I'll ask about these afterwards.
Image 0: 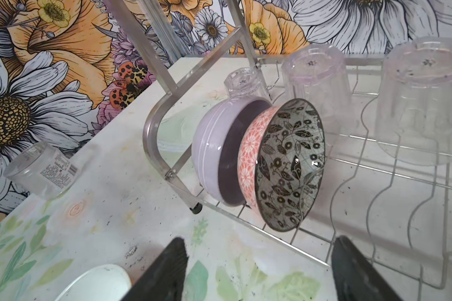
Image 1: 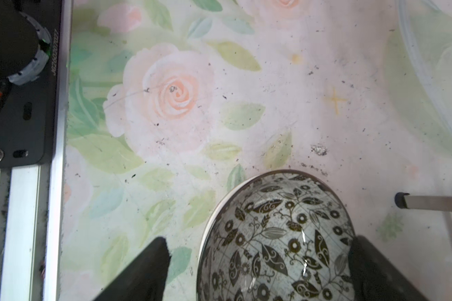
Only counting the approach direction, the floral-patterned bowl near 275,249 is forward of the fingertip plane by 7 cm.
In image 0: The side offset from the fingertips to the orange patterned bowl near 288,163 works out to 4 cm to the right.
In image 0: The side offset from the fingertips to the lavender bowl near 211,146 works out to 4 cm to the left.
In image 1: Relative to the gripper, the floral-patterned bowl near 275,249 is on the right.
